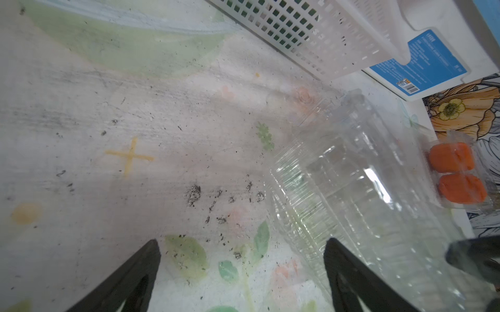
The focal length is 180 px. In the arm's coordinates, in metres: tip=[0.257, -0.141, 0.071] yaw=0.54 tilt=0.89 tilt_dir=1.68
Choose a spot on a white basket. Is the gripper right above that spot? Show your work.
White basket: pixel (337, 36)
Spot straight below the gripper: (209, 236)
Gap right in the image ~ 0.126 m
Gap up in the image ~ 0.209 m
Image right, in the arm's axes = (cos(yaw), sin(yaw)) = (cos(0.54), sin(0.54)) = (0.858, 0.514)
Image up, in the arm's axes = (-sin(yaw), cos(yaw)) = (-0.514, 0.858)
Move = gap right * image right + gap up * image up = 0.126 * (0.858, 0.514) + 0.209 * (-0.514, 0.858) = (0.001, 0.244) m
Target = tip + move = (0.257, -0.141) + (0.001, 0.244) = (0.258, 0.103) m
Length of the move = sqrt(0.001**2 + 0.244**2) = 0.244 m
Lined up (within 0.02 m)? 0.244 >= 0.02, so no
